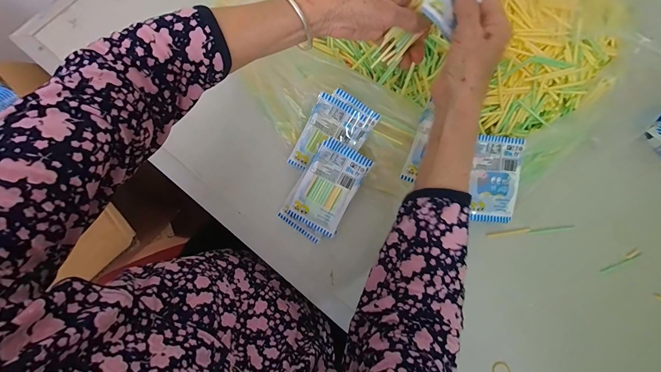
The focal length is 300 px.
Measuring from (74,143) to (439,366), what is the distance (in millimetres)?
315

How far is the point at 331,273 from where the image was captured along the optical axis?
0.386 meters

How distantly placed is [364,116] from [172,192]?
0.474 metres

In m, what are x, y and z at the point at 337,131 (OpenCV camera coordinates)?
(0.009, -0.069, 0.380)

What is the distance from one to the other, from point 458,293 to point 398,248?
2.57 inches

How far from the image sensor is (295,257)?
396 mm

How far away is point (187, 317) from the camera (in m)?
0.277

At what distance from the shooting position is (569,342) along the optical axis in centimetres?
59.0

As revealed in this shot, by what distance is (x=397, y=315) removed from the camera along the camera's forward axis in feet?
0.878

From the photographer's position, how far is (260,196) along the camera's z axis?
406mm

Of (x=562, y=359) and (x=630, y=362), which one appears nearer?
(x=630, y=362)

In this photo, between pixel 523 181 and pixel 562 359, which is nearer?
pixel 523 181

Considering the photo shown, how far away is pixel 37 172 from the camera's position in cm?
18.8

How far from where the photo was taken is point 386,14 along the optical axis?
1.014 feet

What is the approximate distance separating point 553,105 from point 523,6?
14.1 cm

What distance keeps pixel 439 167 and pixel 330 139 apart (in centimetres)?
14.5

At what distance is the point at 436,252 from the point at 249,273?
0.782ft

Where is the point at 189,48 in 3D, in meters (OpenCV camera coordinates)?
(-0.126, -0.124, 0.270)

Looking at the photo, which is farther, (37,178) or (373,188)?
(373,188)

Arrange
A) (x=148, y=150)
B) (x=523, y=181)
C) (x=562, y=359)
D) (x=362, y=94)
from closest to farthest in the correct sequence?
(x=148, y=150), (x=362, y=94), (x=523, y=181), (x=562, y=359)

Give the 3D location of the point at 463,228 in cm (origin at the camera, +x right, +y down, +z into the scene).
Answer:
(12.2, 3.9, 27.8)

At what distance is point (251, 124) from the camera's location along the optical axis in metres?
0.402

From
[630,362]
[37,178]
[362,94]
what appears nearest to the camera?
[37,178]
